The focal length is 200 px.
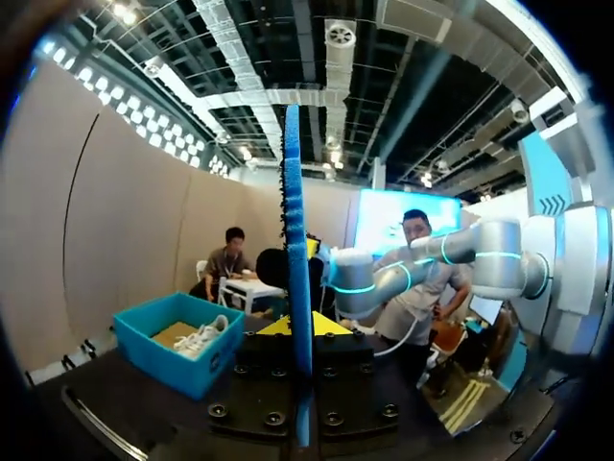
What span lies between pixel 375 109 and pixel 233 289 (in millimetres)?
5545

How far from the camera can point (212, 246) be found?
8.194 ft

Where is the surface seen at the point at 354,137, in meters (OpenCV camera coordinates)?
(1.642, -3.238, 6.066)

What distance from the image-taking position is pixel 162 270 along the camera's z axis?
1.918 metres

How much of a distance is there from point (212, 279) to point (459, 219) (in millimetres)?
2598

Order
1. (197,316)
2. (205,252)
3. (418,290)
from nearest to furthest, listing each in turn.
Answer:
(197,316), (418,290), (205,252)

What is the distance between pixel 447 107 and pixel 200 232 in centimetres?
582.6

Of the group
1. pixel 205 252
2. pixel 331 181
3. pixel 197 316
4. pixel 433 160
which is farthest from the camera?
pixel 331 181

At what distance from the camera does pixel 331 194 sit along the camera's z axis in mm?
2416

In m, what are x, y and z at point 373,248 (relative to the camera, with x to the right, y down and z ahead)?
(0.653, 0.123, 1.856)

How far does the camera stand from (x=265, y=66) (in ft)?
11.222

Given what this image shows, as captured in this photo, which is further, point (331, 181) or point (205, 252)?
point (331, 181)

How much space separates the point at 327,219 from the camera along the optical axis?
2.395 meters

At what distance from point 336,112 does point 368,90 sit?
109.0 centimetres

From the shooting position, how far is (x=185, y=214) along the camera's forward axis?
213.7cm

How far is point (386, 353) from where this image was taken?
0.740 meters

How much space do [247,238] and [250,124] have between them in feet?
15.972

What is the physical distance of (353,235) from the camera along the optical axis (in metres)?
2.311

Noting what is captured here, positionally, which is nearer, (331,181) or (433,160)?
(433,160)

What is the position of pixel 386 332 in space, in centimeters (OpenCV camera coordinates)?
(46.1, 55.3, 99.5)

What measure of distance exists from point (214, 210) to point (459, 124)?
5.998 meters

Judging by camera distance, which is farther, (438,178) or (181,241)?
(438,178)

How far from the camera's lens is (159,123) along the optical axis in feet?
13.497
